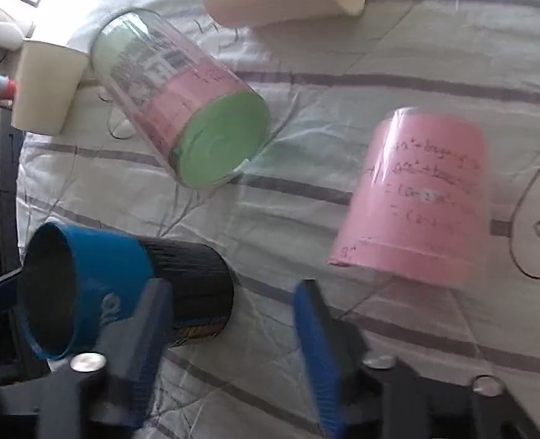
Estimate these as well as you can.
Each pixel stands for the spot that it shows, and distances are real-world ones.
The distance from point (452, 108) to point (480, 94) is 0.7 inches.
In this photo, of point (246, 266) and point (399, 73), the one closer to the camera is point (399, 73).
Relative to the camera, point (356, 148) is deeper than point (511, 378) by 2.1 inches.
From the viewpoint of this photo, point (452, 108) is 7.0 inches away.
The camera's distance to point (325, 268) comes out to 8.1 inches.
In this image, the depth of point (480, 94) is roughly 6.7 inches.
